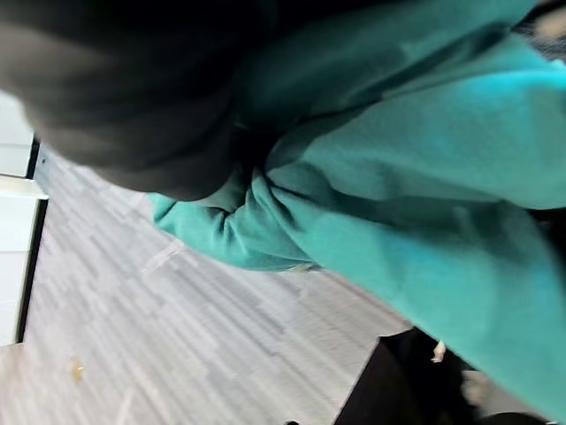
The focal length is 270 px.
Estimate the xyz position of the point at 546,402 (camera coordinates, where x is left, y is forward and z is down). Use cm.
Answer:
(-8.4, 8.0, 5.6)

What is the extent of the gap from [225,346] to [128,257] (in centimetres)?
73.7

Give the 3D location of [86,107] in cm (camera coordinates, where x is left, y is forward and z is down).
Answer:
(4.7, 6.5, -2.8)

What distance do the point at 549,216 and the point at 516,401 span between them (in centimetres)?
14.9

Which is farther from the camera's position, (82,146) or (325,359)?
(325,359)

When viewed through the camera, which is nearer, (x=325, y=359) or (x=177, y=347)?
(x=325, y=359)

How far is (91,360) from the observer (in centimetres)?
136.9

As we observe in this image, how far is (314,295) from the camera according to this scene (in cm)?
79.7

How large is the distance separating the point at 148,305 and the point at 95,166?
1.276 m

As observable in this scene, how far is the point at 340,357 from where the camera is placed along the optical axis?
2.422 ft

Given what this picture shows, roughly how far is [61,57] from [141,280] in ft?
4.458

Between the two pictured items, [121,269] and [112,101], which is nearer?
[112,101]

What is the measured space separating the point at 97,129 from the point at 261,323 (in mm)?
878

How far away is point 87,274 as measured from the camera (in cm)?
152.7

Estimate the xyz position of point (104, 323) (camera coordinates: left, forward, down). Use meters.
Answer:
(0.866, 1.351, 0.509)

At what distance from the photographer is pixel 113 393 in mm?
1223

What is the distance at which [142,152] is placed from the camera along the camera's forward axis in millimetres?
80

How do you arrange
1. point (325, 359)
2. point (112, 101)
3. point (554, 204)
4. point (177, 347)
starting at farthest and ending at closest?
point (177, 347)
point (325, 359)
point (554, 204)
point (112, 101)

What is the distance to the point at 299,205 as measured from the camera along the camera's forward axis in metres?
0.079

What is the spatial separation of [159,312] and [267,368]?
1.836ft

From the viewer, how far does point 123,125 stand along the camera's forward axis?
0.235ft

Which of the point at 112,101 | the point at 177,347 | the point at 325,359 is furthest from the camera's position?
the point at 177,347

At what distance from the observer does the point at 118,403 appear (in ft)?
3.923
